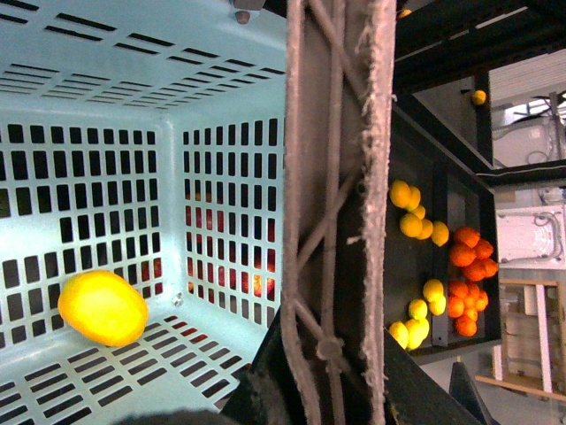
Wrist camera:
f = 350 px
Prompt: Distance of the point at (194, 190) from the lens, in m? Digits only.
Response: 0.351

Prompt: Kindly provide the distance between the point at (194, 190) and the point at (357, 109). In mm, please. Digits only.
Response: 295

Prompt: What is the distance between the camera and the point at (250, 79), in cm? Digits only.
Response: 25.4

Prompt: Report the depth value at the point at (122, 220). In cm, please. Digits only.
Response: 32.9

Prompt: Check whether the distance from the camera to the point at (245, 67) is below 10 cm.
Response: Nope

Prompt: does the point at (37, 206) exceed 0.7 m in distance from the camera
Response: Nope

